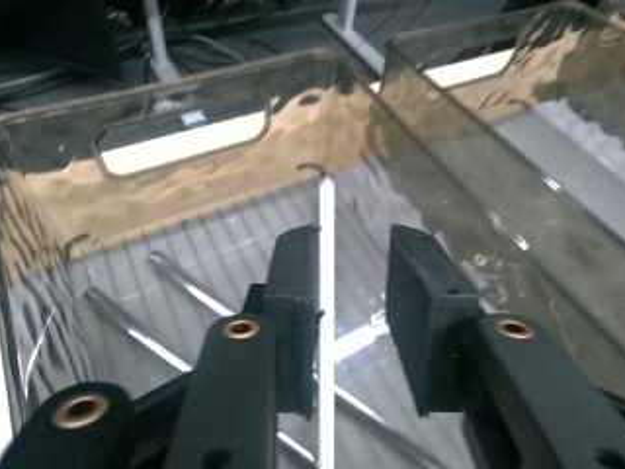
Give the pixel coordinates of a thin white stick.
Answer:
(325, 255)

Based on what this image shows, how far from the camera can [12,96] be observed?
134.0 centimetres

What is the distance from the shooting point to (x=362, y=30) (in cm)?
169.3

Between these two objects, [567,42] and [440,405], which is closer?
[440,405]

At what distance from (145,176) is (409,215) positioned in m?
0.131

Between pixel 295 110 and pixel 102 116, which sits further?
pixel 295 110

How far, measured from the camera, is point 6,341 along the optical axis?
0.109 meters

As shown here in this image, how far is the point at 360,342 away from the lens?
0.193m

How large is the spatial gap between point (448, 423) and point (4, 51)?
1.560 metres

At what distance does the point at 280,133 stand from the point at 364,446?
0.158 m

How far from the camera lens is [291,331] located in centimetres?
7.7

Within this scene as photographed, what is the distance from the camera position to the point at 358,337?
0.195 meters

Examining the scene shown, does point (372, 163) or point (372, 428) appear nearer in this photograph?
point (372, 428)

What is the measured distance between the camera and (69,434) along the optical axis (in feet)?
0.171

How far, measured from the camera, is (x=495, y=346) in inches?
2.52

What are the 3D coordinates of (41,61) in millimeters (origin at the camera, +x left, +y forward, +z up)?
(802, 1244, 513)

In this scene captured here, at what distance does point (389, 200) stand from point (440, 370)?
0.439 ft

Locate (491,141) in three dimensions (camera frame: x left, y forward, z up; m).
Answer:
(-0.077, 0.180, 0.040)
